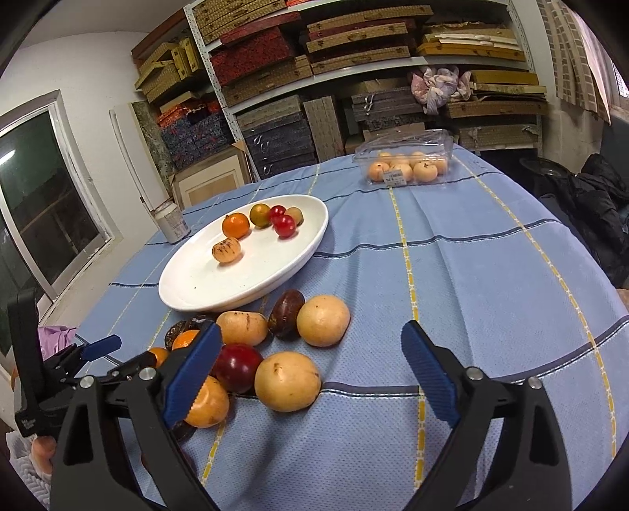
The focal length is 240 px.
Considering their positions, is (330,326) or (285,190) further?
(285,190)

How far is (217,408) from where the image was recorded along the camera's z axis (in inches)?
5.55

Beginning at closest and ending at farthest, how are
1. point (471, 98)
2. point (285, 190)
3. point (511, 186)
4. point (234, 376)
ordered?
point (234, 376), point (511, 186), point (285, 190), point (471, 98)

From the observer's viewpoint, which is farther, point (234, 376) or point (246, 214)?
point (246, 214)

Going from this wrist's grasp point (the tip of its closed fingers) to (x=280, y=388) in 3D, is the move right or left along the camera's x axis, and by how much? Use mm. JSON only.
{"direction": "left", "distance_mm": 20}

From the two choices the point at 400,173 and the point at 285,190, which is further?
the point at 285,190

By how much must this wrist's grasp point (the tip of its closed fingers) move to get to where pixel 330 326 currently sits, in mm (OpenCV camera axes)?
(14, 15, 50)

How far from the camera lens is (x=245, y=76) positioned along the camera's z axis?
3.321 ft

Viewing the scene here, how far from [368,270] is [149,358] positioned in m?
0.232

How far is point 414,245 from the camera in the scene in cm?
25.2

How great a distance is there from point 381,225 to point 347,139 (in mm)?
1255

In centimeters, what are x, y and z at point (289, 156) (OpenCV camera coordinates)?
(-12.4, -60.6, 134.3)

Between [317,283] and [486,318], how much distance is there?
169 millimetres

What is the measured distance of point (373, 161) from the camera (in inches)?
16.01

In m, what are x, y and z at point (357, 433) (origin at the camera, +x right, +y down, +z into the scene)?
(0.030, 0.113, 0.125)

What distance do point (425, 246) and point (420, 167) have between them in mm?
187

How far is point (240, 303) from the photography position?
22.3cm

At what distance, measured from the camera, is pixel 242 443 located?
0.445 ft

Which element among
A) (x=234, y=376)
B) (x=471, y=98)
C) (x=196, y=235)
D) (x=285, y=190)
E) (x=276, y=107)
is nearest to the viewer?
(x=234, y=376)

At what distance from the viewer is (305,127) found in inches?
48.40

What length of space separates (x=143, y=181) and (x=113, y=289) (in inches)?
49.47

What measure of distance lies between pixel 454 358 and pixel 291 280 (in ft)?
0.686

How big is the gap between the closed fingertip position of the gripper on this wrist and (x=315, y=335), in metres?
0.055

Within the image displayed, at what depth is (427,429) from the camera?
0.362 ft

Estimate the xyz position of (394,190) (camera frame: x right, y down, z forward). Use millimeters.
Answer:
(139, -114, 375)

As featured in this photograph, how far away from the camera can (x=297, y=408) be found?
14.0 centimetres

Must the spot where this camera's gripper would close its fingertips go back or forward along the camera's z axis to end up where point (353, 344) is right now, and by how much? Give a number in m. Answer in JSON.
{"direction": "forward", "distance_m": 0.051}
